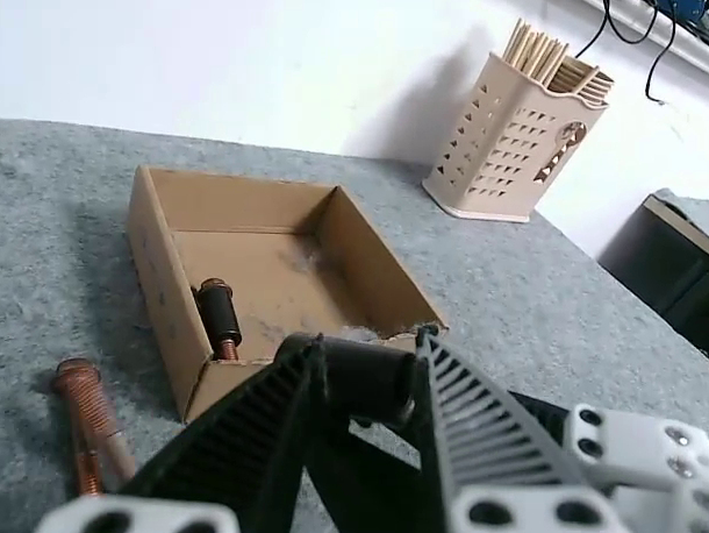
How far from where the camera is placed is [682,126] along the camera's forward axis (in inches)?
40.49

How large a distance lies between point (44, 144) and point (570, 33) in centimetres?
63.2

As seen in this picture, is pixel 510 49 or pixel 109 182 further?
pixel 510 49

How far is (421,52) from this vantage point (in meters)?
0.59

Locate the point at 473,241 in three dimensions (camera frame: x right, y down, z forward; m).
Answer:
(0.132, -0.028, 0.580)

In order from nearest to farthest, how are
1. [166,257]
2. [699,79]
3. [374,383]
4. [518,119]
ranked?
[374,383] < [166,257] < [518,119] < [699,79]

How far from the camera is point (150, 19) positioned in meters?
0.42

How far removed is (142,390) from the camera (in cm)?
26.4

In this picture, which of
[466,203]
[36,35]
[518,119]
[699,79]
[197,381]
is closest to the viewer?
[197,381]

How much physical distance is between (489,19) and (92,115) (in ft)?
1.43

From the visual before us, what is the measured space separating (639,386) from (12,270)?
491mm

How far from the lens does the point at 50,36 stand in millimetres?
394

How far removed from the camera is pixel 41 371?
9.89 inches

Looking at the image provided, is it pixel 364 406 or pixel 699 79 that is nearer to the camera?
pixel 364 406

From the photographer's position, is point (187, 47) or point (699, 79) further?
point (699, 79)

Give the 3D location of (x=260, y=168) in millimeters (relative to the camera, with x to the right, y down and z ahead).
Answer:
(-92, -97, 517)

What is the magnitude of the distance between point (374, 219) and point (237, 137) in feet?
0.54

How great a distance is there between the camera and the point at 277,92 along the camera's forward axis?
52.7 centimetres

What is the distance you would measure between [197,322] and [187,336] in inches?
0.50

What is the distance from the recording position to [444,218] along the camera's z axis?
59.9 centimetres

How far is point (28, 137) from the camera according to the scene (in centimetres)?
40.2

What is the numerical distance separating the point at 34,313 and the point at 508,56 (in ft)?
1.66

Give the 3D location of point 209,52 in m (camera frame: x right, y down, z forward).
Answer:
(-0.127, -0.187, 0.465)
